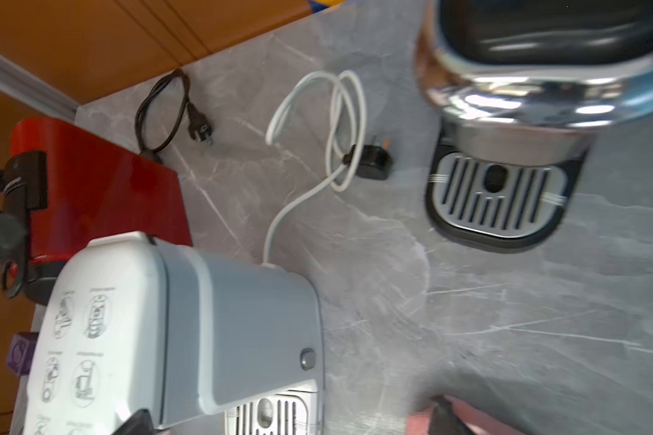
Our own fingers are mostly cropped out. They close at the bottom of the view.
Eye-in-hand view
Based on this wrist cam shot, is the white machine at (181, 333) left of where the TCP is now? yes
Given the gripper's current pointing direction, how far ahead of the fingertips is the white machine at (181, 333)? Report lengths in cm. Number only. 8.2
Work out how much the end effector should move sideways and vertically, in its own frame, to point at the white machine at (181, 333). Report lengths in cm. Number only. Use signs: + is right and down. [-6.8, 3.7]
